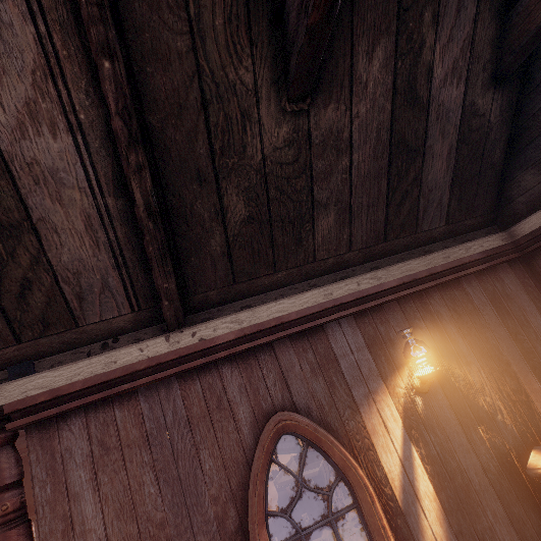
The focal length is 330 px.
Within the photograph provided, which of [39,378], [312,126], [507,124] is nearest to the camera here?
[39,378]

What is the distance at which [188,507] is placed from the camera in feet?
8.68

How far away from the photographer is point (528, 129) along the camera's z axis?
4189 mm

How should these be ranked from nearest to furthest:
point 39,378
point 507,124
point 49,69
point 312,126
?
point 49,69 → point 39,378 → point 312,126 → point 507,124

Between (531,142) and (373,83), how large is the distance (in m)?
2.38

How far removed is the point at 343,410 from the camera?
3240 millimetres

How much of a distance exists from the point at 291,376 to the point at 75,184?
102 inches

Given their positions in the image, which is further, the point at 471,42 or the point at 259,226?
the point at 471,42

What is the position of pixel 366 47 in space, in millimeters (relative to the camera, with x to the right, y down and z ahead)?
(887, -2074, 3163)

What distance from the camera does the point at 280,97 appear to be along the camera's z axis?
3.00 m

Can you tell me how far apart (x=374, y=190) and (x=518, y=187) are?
2.19 meters

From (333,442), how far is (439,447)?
3.80 ft

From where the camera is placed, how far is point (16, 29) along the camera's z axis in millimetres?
2171

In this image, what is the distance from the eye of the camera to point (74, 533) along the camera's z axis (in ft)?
7.96

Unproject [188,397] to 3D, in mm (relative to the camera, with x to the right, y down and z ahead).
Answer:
(-770, 1202, 2995)

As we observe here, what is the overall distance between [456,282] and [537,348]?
1194 mm

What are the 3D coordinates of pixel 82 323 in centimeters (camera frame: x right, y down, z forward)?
(-177, 50, 298)

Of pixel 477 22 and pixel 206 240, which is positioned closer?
pixel 206 240

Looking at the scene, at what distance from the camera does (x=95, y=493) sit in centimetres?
255

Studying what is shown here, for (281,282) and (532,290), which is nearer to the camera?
(281,282)

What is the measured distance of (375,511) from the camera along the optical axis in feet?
9.35

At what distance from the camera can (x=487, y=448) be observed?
3377 mm

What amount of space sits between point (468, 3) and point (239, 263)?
11.3 ft
